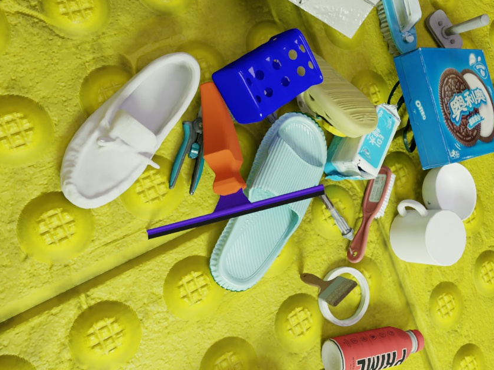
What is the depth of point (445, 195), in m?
0.948
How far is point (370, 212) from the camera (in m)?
0.887
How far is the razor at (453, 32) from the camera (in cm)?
98.9
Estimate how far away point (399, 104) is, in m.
0.966
